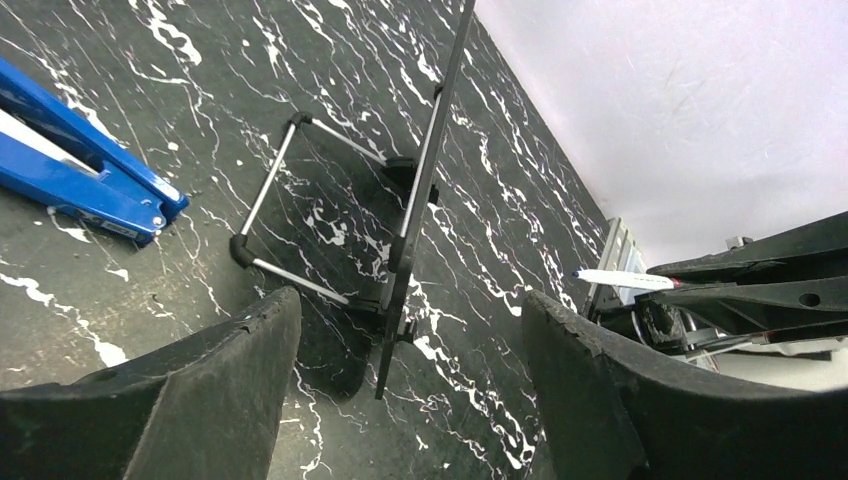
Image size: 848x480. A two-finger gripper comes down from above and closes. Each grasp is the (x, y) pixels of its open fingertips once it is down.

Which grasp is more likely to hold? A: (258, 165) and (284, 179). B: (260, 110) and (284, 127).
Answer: A

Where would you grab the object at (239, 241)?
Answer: [[248, 165], [290, 187]]

